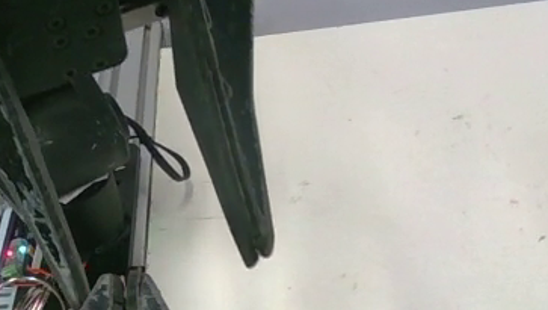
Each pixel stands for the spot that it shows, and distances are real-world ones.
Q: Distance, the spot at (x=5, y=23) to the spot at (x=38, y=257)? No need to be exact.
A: 36cm
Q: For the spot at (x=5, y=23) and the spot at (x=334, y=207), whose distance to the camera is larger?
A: The spot at (x=334, y=207)
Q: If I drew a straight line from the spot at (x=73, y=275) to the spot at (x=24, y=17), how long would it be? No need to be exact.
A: 7cm
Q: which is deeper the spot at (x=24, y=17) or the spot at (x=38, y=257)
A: The spot at (x=38, y=257)
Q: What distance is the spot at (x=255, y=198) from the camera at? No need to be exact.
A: 16cm
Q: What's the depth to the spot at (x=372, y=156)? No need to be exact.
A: 55cm
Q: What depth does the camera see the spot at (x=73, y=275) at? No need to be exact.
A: 16cm
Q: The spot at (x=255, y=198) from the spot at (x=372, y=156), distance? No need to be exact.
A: 39cm
